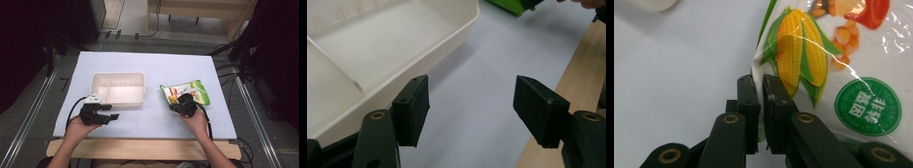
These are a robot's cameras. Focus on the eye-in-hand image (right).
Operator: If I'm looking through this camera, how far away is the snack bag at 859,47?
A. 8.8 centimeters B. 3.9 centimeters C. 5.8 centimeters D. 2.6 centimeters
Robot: A
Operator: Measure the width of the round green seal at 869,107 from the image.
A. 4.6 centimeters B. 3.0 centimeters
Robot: B
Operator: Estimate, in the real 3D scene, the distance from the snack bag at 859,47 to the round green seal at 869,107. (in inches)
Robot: 1.1 inches
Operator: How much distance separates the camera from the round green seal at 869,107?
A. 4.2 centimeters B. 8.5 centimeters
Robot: B
